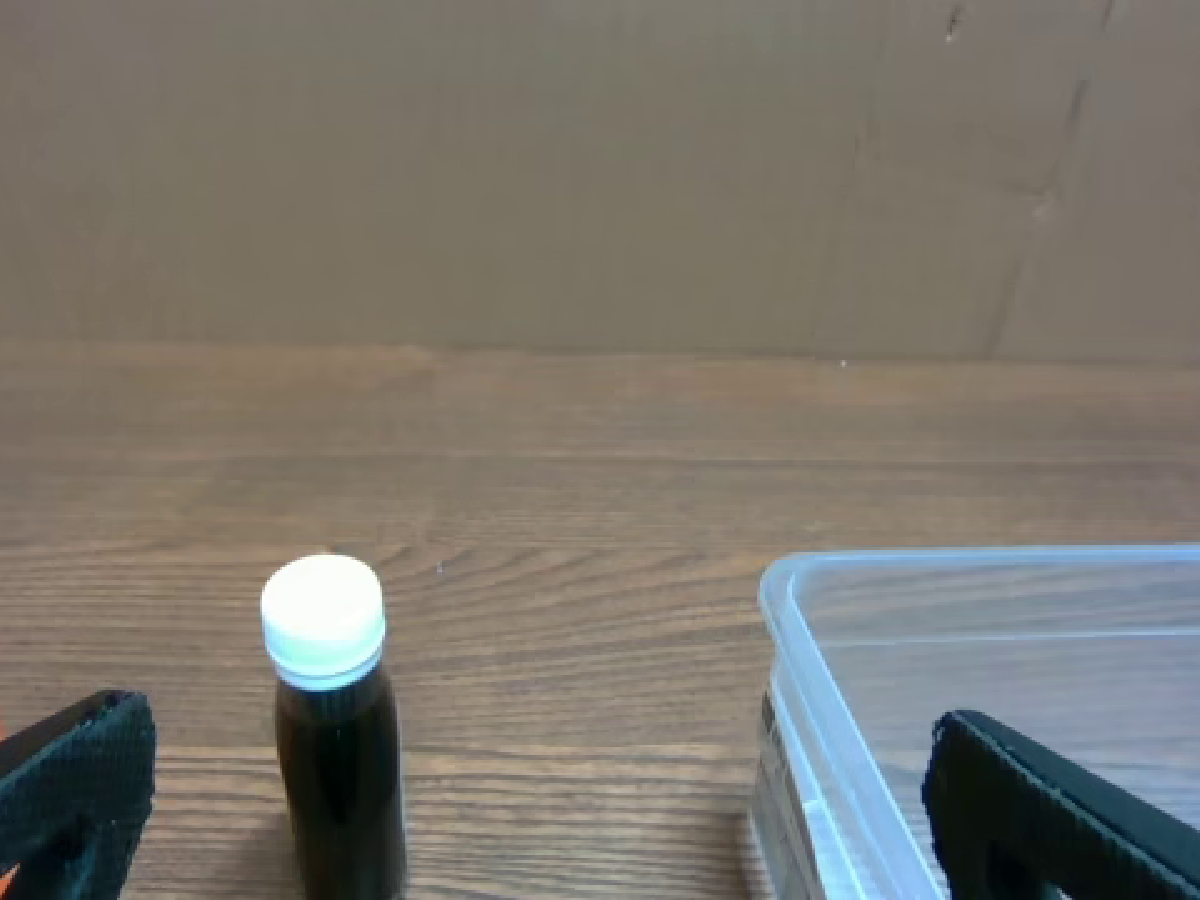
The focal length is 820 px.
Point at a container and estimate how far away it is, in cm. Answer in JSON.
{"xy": [1143, 651], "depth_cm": 26.2}
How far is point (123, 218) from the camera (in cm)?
56.1
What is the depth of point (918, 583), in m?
0.241
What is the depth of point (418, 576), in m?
0.381
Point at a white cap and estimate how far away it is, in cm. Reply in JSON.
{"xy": [321, 591], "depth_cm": 20.1}
